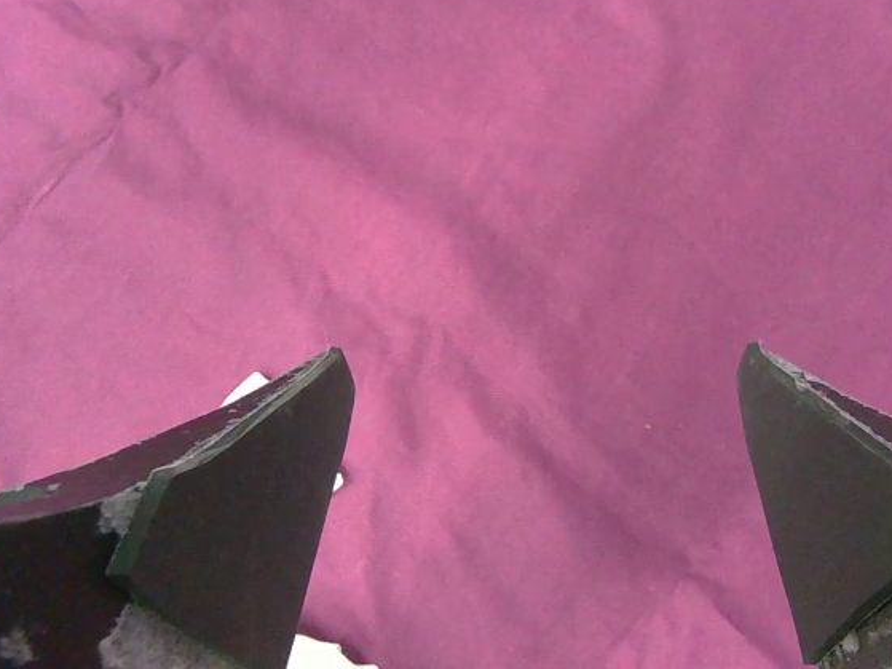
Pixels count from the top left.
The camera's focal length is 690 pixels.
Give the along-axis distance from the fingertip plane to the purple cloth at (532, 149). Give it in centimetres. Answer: ~15.6 centimetres.
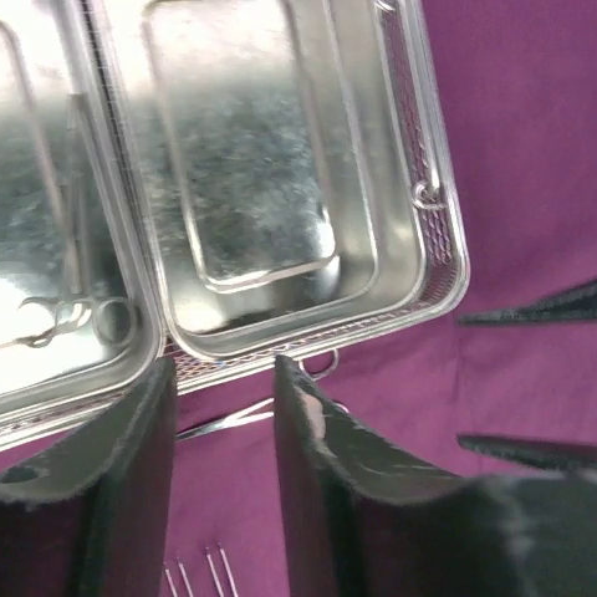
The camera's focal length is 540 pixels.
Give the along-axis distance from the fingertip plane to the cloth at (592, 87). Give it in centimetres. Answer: ~30.0 centimetres.
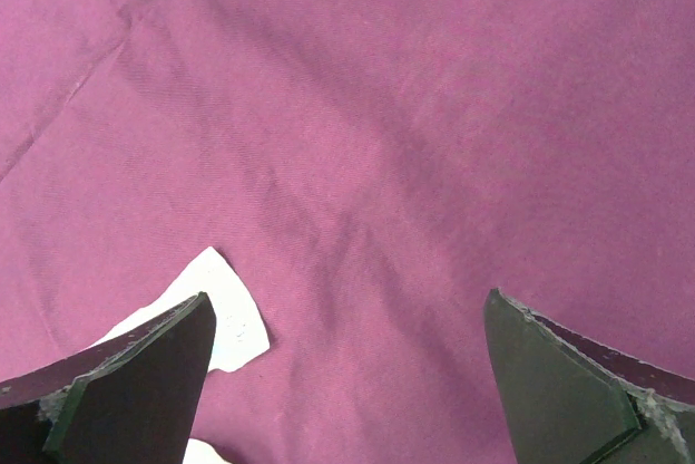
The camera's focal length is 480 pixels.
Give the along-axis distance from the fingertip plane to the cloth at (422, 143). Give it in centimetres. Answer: ~9.4 centimetres.
